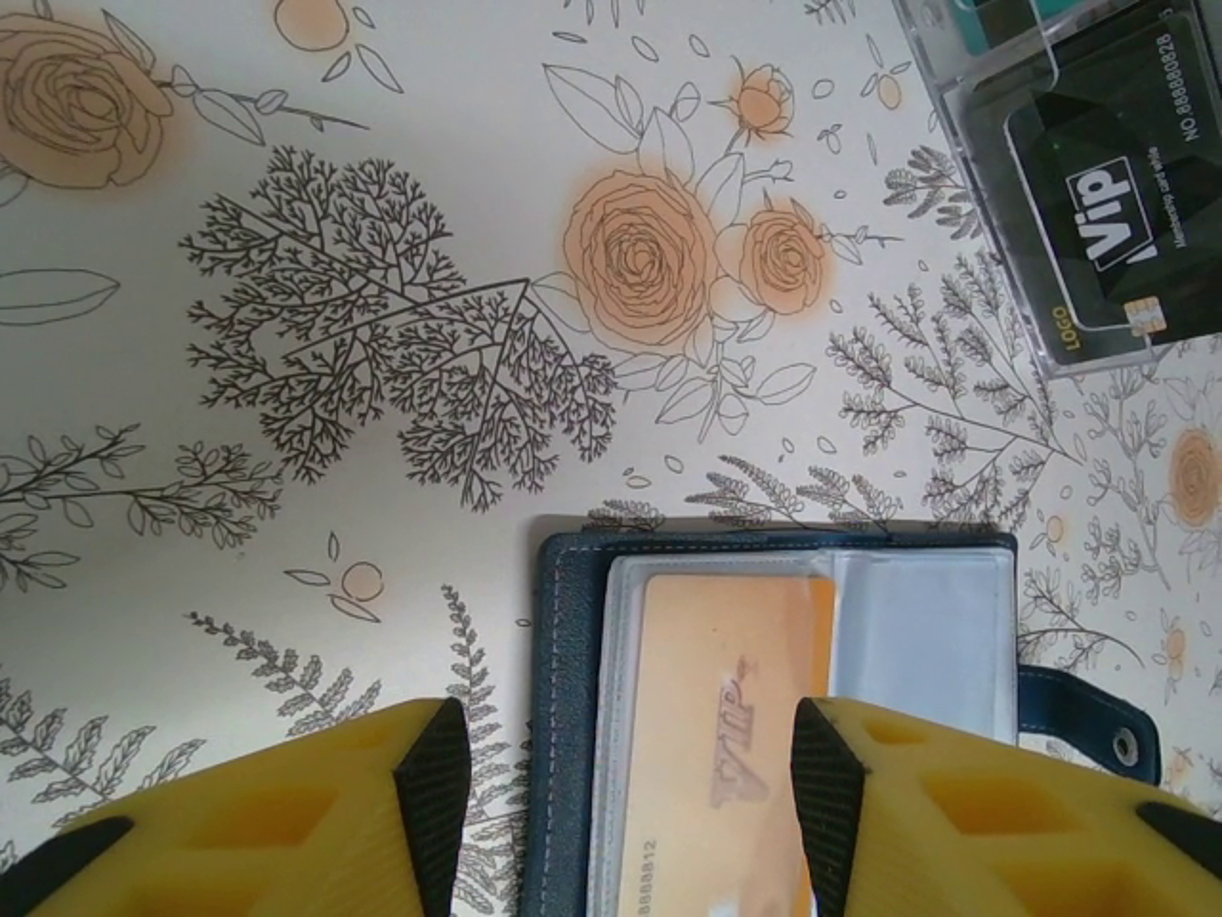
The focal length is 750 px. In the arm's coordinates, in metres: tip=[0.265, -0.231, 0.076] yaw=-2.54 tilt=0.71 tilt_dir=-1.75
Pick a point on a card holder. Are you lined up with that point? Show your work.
Card holder: pixel (568, 726)
Spot straight below the gripper: (468, 642)
Error right in the picture ≈ 0.018 m
Error up in the picture ≈ -0.018 m
Picture right, in the arm's axes = (cos(yaw), sin(yaw)) = (cos(-2.54), sin(-2.54)) = (-0.824, -0.566)
Picture up, in the arm's axes = (-sin(yaw), cos(yaw)) = (0.566, -0.824)
Move = error right × picture right + error up × picture up = 0.018 × (-0.824, -0.566) + (-0.018) × (0.566, -0.824) = (-0.025, 0.005) m
Target = tip + move = (0.265, -0.231) + (-0.025, 0.005) = (0.240, -0.226) m
Distance to move = √((-0.025)² + 0.005²) = 0.025 m
Lined up (within 0.02 m)? 0.025 ≥ 0.02, so no
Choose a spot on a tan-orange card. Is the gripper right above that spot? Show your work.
Tan-orange card: pixel (736, 734)
Spot straight below the gripper: (468, 642)
Error right in the picture ≈ 0.058 m
Error up in the picture ≈ -0.025 m
Picture right, in the arm's axes = (cos(yaw), sin(yaw)) = (cos(-2.54), sin(-2.54)) = (-0.824, -0.566)
Picture up, in the arm's axes = (-sin(yaw), cos(yaw)) = (0.566, -0.824)
Move = error right × picture right + error up × picture up = 0.058 × (-0.824, -0.566) + (-0.025) × (0.566, -0.824) = (-0.062, -0.012) m
Target = tip + move = (0.265, -0.231) + (-0.062, -0.012) = (0.203, -0.243) m
Distance to move = √((-0.062)² + (-0.012)²) = 0.063 m
Lined up (within 0.02 m)? 0.063 ≥ 0.02, so no
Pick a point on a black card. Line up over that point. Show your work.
Black card: pixel (1117, 213)
Spot straight below the gripper: (468, 642)
Error right in the picture ≈ 0.177 m
Error up in the picture ≈ 0.105 m
Picture right, in the arm's axes = (cos(yaw), sin(yaw)) = (cos(-2.54), sin(-2.54)) = (-0.824, -0.566)
Picture up, in the arm's axes = (-sin(yaw), cos(yaw)) = (0.566, -0.824)
Move = error right × picture right + error up × picture up = 0.177 × (-0.824, -0.566) + 0.105 × (0.566, -0.824) = (-0.086, -0.187) m
Target = tip + move = (0.265, -0.231) + (-0.086, -0.187) = (0.179, -0.418) m
Distance to move = √((-0.086)² + (-0.187)²) = 0.206 m
Lined up before moving (within 0.02 m)? 0.206 ≥ 0.02, so no
